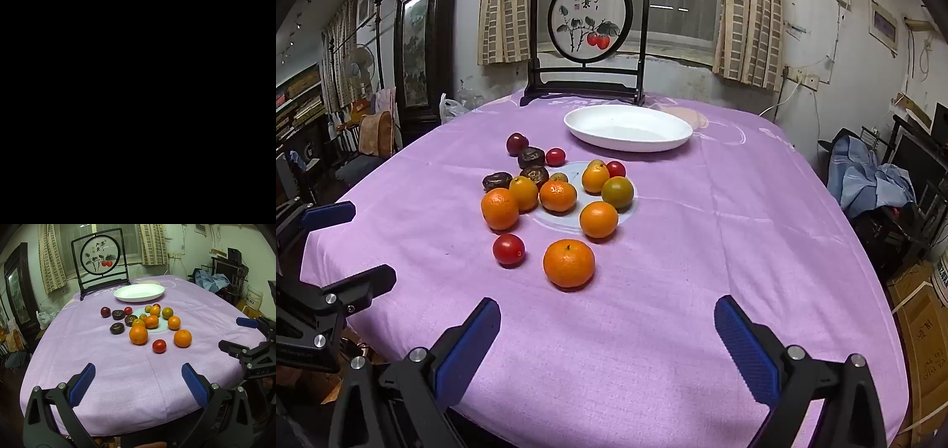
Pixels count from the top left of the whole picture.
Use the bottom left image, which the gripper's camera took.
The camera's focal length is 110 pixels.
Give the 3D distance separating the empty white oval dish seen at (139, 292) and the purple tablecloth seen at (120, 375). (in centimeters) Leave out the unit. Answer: 46.4
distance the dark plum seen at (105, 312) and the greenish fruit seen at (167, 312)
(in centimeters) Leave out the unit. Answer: 21.5
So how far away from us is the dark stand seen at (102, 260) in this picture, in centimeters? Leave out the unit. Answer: 53.9
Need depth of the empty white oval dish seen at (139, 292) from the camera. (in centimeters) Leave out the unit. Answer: 54.0
